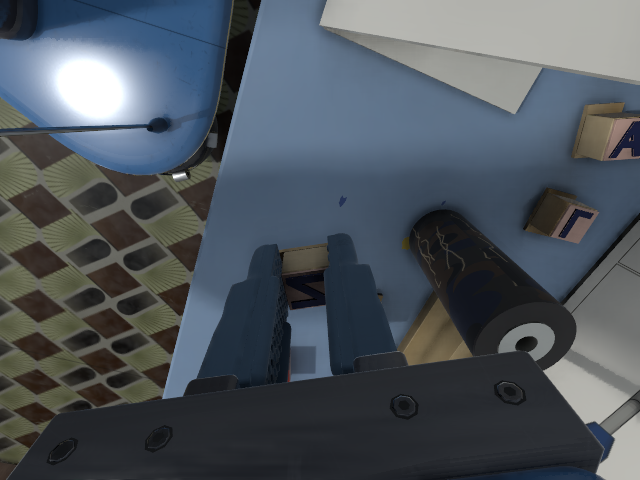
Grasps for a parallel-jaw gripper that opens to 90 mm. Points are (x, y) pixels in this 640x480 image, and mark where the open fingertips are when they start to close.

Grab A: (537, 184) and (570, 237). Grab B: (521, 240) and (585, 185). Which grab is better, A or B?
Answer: A

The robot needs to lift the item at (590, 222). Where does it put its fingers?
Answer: [[540, 183], [562, 241]]

